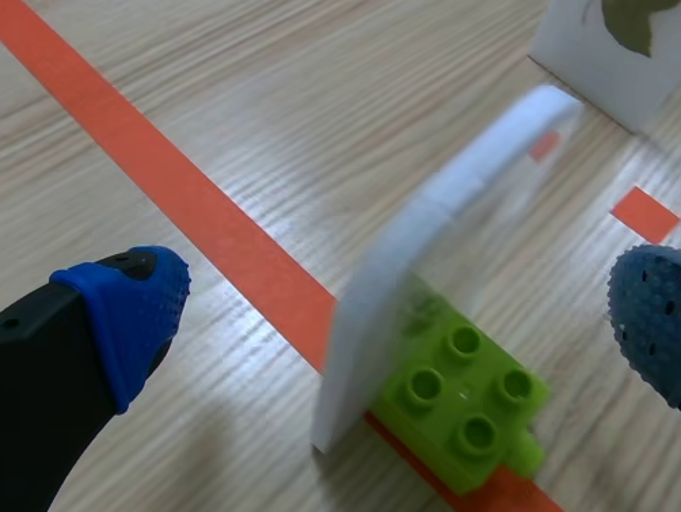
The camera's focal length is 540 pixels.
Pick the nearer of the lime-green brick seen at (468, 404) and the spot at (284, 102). The lime-green brick seen at (468, 404)
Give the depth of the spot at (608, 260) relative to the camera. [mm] 176 millimeters
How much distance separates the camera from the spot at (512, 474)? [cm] 13.8 centimeters
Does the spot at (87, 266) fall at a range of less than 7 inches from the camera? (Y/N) Y
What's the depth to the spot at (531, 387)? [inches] 5.0 inches
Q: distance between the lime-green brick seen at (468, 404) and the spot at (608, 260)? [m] 0.085 meters
